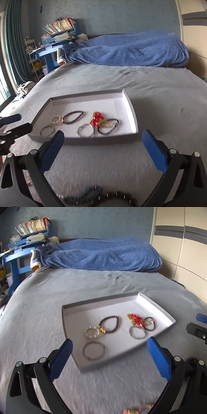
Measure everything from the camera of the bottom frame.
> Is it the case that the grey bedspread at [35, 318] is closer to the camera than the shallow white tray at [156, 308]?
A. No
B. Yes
B
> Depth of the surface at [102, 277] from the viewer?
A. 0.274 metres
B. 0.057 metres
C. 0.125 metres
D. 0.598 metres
D
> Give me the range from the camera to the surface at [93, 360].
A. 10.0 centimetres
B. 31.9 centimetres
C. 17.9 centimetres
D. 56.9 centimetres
C
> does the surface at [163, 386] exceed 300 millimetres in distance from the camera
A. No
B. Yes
A
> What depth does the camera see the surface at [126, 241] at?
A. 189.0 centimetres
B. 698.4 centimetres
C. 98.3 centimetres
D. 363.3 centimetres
C
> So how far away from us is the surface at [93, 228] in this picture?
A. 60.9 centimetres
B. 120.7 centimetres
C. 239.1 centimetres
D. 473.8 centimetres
B
